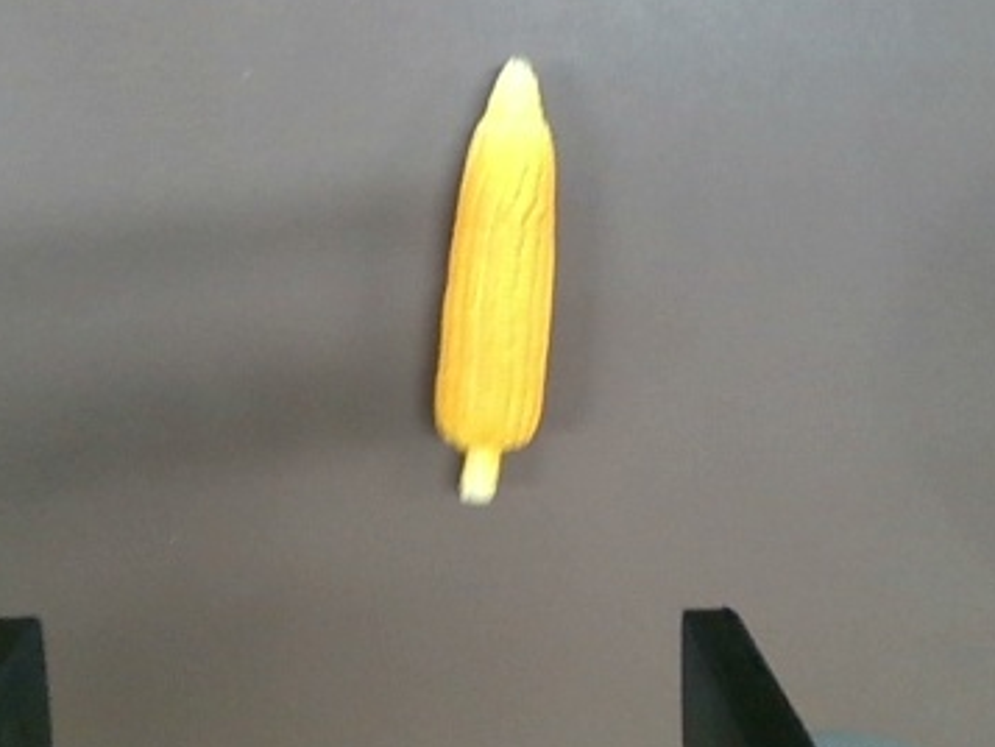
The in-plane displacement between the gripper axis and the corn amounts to 43 mm right and 18 mm up.
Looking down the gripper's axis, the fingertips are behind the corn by 329 mm.
